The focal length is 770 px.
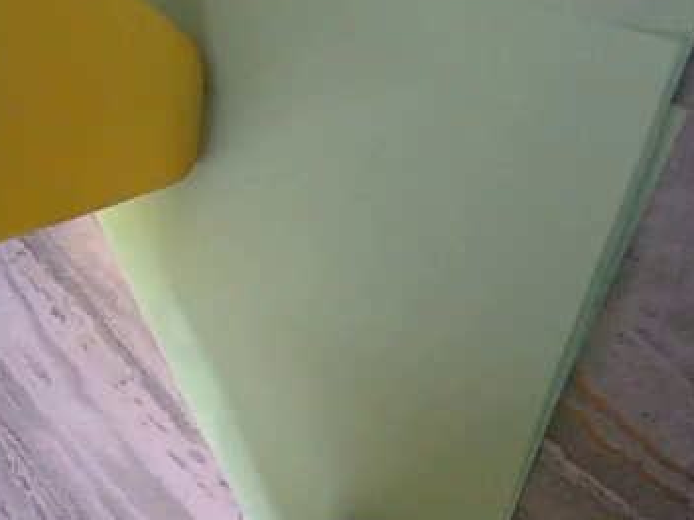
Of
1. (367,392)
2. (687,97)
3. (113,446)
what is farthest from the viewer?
(113,446)

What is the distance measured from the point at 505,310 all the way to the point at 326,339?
0.070 ft

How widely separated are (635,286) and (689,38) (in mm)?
21

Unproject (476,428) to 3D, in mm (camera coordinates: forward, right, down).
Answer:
(79, 13, 17)

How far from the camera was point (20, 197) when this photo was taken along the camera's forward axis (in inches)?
2.56

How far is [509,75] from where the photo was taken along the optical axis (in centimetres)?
7.0

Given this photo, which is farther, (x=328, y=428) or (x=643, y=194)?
(x=328, y=428)

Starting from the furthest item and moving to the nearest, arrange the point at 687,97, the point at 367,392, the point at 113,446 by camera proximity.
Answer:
the point at 113,446, the point at 367,392, the point at 687,97

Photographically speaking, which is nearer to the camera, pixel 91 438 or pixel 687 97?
pixel 687 97

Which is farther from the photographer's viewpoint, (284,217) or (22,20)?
(284,217)

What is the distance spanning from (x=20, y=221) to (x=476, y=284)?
42 mm

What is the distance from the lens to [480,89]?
0.071m

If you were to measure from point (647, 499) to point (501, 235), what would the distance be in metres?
0.028

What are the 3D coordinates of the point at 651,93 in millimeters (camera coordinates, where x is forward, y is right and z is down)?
(64, 25, -14)

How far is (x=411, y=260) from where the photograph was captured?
0.256 ft

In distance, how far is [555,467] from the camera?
0.076 metres

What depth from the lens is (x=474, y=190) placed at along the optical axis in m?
0.073

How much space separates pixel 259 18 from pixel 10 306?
0.065 m

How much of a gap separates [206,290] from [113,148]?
26 mm

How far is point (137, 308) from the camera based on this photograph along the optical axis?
0.336 ft

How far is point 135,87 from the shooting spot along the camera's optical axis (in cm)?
7.6

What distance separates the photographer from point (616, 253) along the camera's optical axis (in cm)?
6.8

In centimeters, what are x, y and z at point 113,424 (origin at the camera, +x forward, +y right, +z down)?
(11.1, -3.4, 2.4)
